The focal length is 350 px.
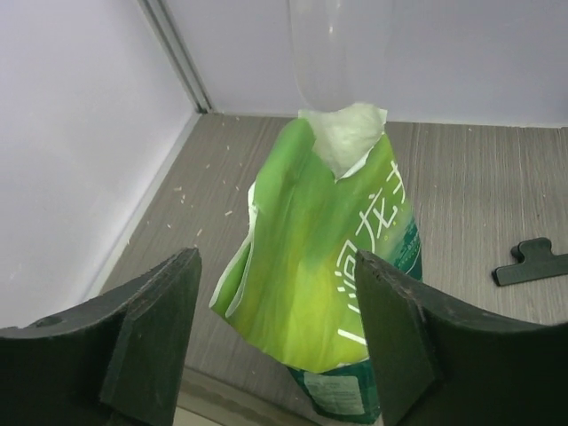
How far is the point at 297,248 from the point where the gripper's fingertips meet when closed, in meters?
0.057

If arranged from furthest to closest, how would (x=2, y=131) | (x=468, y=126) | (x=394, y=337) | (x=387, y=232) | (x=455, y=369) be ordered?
(x=468, y=126)
(x=2, y=131)
(x=387, y=232)
(x=394, y=337)
(x=455, y=369)

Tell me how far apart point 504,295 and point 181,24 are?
0.629 m

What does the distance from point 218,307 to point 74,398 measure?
0.209ft

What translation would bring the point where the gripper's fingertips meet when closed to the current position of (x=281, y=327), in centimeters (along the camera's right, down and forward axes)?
(0.2, 4.1, 3.3)

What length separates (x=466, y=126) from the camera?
0.536 metres

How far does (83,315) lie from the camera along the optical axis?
0.077m

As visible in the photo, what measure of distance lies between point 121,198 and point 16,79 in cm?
22.1

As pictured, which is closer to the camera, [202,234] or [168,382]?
[168,382]

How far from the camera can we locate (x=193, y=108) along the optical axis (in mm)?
724

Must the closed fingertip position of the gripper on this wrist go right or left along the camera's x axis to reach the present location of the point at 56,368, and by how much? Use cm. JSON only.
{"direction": "left", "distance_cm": 3.2}

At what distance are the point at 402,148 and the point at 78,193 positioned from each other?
0.489m

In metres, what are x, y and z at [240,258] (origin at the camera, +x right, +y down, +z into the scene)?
(-0.017, 0.016, 0.131)

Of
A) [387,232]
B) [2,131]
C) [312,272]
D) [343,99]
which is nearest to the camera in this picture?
[312,272]

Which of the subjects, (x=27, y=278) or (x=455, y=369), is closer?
(x=455, y=369)

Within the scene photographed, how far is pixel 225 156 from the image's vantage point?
61.2 centimetres

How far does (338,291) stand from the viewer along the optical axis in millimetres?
225

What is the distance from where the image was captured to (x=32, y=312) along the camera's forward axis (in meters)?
0.461

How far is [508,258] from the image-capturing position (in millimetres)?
411

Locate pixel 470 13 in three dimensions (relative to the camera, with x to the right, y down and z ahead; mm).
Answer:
(246, -266, 456)

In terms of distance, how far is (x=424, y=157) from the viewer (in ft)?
1.708

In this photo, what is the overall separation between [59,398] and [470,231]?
47.1cm

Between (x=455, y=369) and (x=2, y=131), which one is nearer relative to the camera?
(x=455, y=369)

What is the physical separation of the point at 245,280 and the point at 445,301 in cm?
7.1

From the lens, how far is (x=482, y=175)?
0.482 meters

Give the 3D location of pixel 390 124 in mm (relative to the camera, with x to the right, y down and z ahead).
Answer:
(173, -148, 571)

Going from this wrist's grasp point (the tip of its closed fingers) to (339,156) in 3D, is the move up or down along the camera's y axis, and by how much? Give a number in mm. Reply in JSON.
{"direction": "up", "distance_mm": 57}
